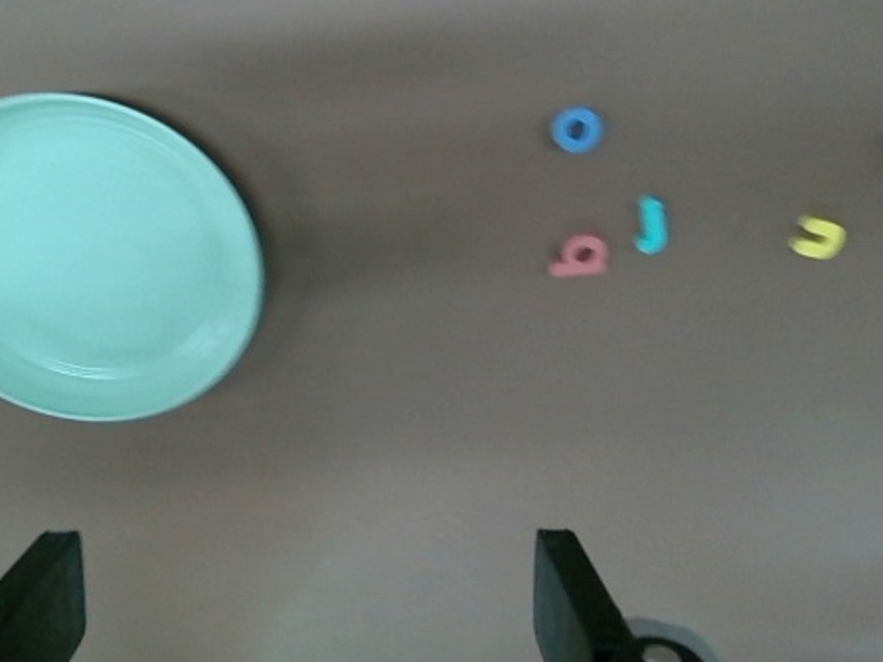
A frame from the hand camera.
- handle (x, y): No handle in view
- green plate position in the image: [74, 255]
